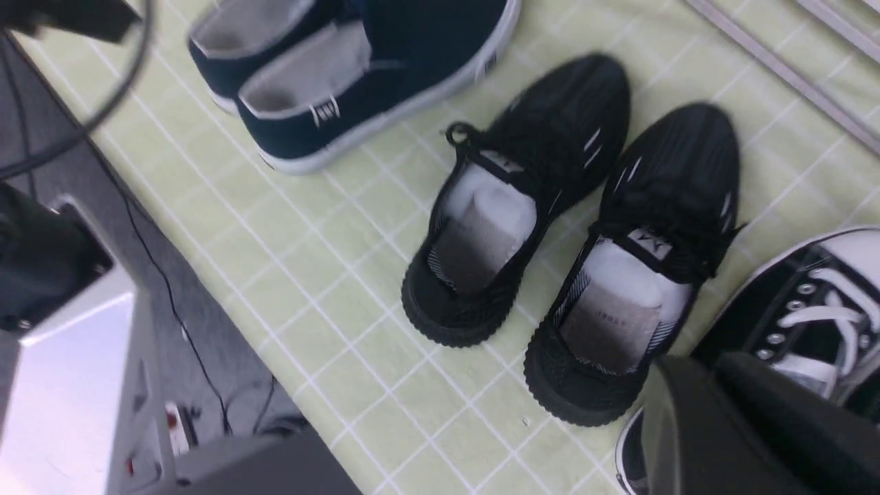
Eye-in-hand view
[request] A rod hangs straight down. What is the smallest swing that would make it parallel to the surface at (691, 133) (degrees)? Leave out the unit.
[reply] 68
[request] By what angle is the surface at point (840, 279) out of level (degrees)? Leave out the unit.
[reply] 23
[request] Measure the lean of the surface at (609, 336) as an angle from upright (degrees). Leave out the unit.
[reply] 77
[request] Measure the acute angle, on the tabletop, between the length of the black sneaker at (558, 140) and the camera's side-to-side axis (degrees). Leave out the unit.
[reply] 54
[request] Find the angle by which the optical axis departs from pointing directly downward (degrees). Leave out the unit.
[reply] 19
